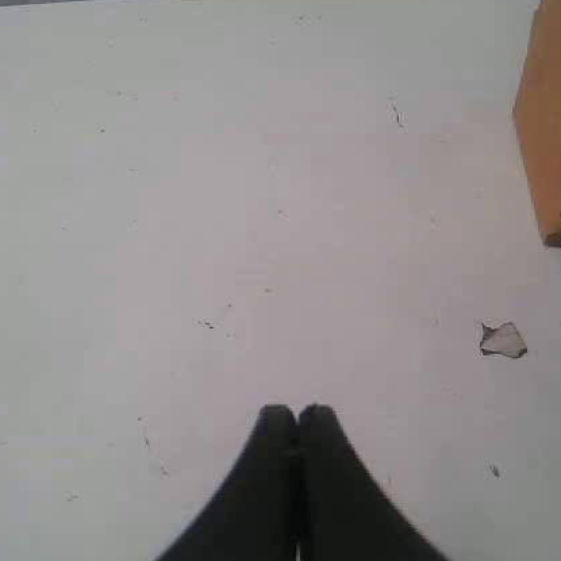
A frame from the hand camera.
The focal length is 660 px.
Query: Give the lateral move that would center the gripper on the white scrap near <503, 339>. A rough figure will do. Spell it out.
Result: Ninety-seven millimetres to the right
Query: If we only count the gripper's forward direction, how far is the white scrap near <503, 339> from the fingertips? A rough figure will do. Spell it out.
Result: One hundred seventy-six millimetres
